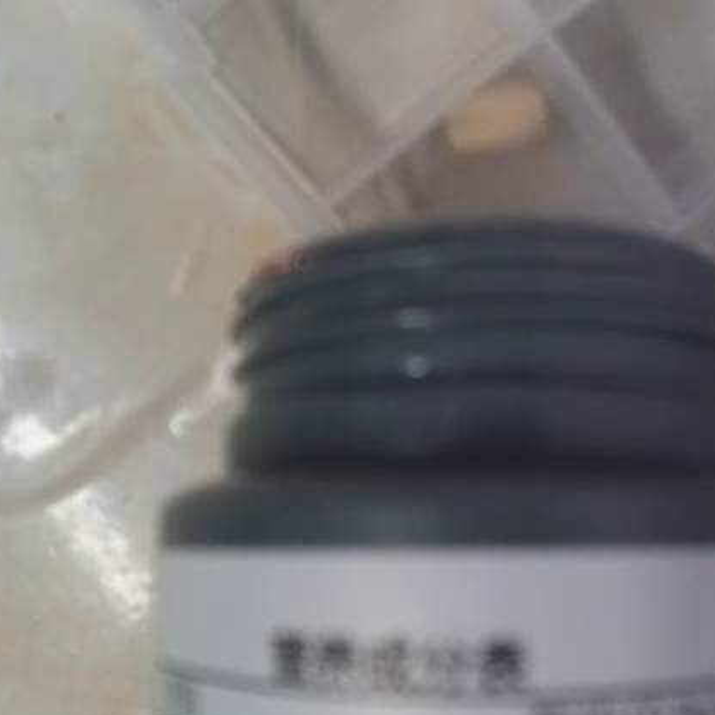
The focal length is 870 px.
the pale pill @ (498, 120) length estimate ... 13 mm
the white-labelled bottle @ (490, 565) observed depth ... 44 mm
